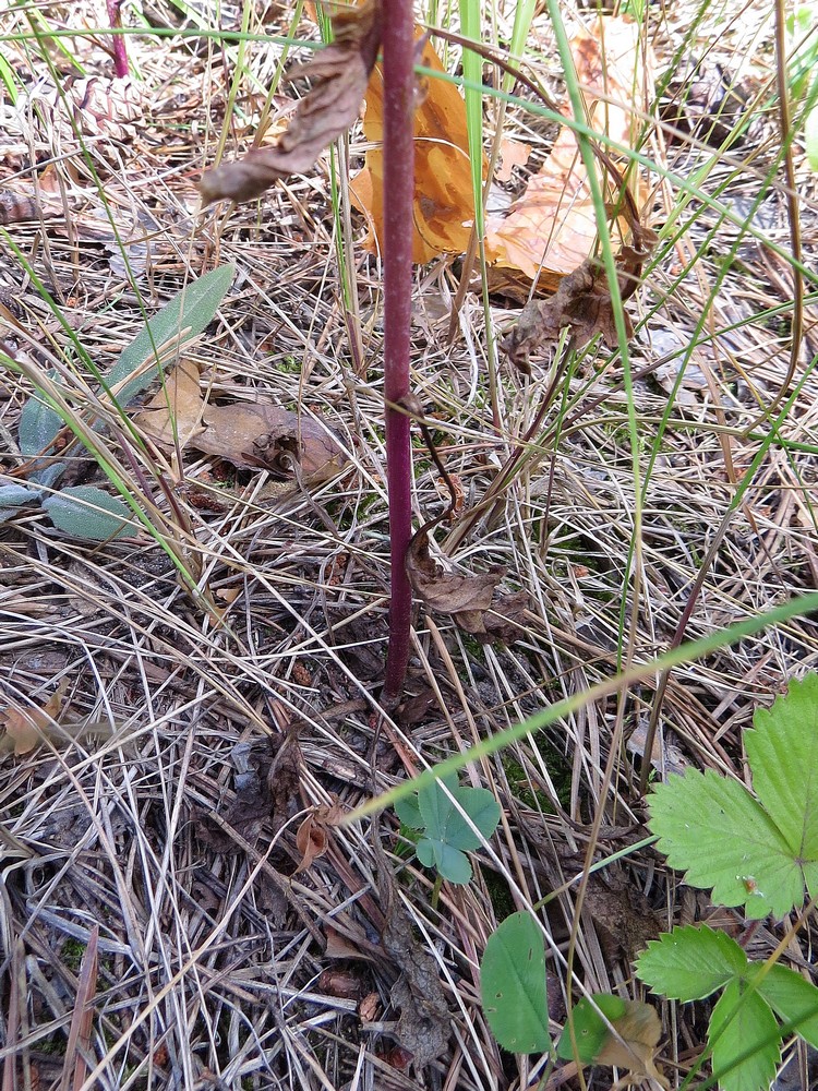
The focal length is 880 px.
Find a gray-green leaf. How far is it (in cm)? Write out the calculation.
Location: (168, 328)
Endpoints: (116, 395), (231, 265)
Size in pixels = sqrt((231 - 116)^2 + (395 - 265)^2) = 174 px
Real size ≈ 5.2 cm
Distance from the camera = focal length * real size / size in pixels = 880 * 5.2 / 174 = 26.3 cm
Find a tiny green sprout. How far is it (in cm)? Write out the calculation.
Location: (449, 825)
Endpoints: (446, 777), (453, 882)
Size in pixels = sqrt((453 - 446)^2 + (882 - 777)^2) = 105 px
Real size ≈ 2.3 cm
Distance from the camera = focal length * real size / size in pixels = 880 * 2.3 / 105 = 19.3 cm
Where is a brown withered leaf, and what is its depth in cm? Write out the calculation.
Location: (564, 172)
Endpoints: (518, 297), (638, 26)
Size in pixels = sqrt((638 - 518)^2 + (297 - 26)^2) = 296 px
Real size ≈ 10.3 cm
Distance from the camera = focal length * real size / size in pixels = 880 * 10.3 / 296 = 30.6 cm
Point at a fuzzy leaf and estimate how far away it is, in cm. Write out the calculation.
Location: (728, 843)
Endpoints: (660, 784), (795, 904)
Size in pixels = sqrt((795 - 660)^2 + (904 - 784)^2) = 181 px
Real size ≈ 3.8 cm
Distance from the camera = focal length * real size / size in pixels = 880 * 3.8 / 181 = 18.5 cm
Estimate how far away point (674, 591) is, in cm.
25.3
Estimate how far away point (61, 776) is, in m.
0.202
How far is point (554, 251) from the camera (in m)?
0.298
